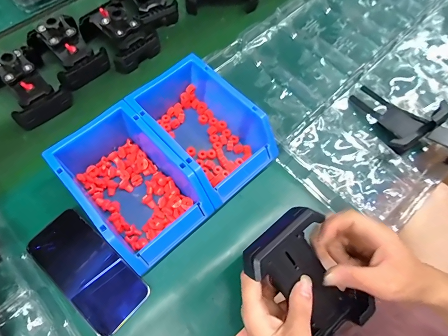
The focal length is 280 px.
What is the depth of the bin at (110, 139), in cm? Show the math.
Endpoints: (82, 126), (177, 245)
Real size ≈ 19.7 cm
Apparent size = √((177 − 82)² + (245 − 126)²) = 152 px
Distance = focal length × real size ÷ apparent size = 280 × 19.7 ÷ 152 = 36.3 cm
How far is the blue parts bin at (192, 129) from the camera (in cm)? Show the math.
Endpoints: (164, 72), (252, 179)
Real size ≈ 19.4 cm
Apparent size = √((252 − 164)² + (179 − 72)²) = 139 px
Distance = focal length × real size ÷ apparent size = 280 × 19.4 ÷ 139 = 39.1 cm
